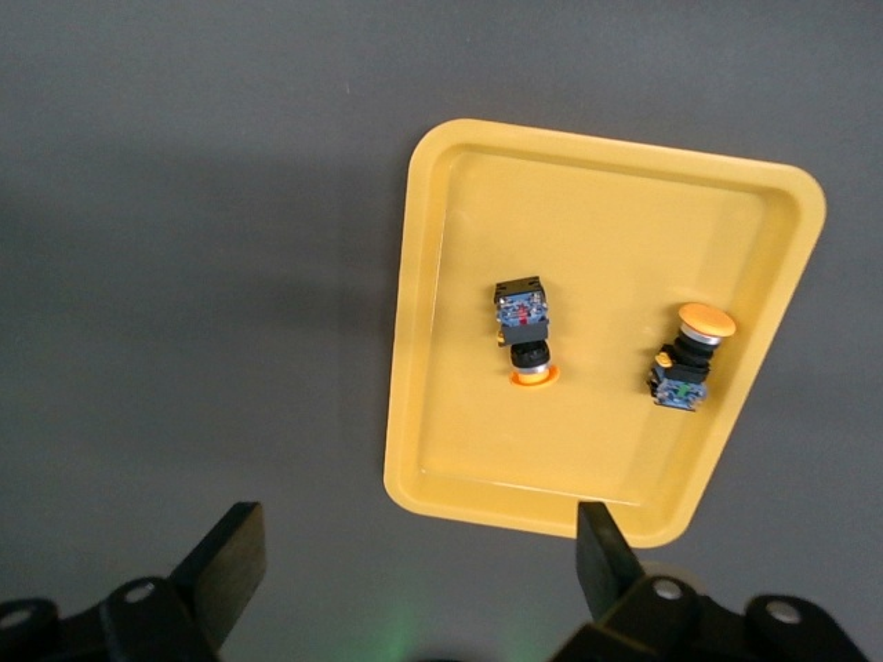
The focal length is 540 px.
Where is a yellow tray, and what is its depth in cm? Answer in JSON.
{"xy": [632, 231], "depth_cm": 37.7}
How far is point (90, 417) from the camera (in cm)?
50.0
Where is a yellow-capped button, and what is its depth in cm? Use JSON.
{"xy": [709, 320], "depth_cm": 37.5}
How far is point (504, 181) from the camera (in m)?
0.369
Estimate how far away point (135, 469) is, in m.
0.525
